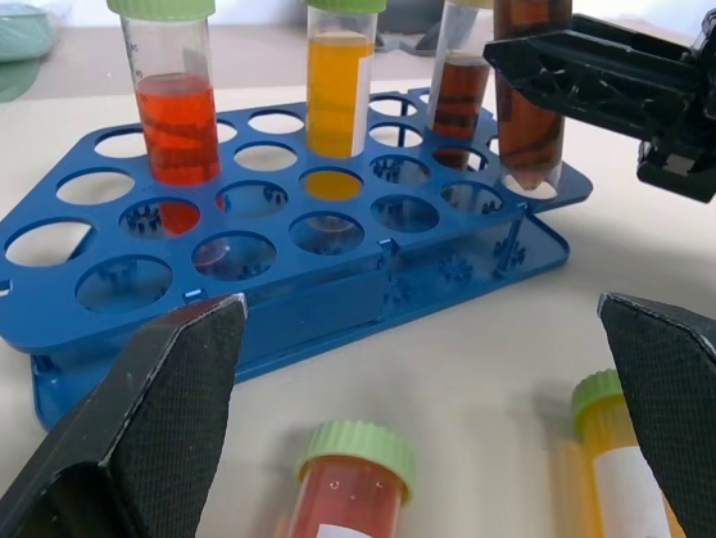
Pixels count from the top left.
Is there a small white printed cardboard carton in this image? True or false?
False

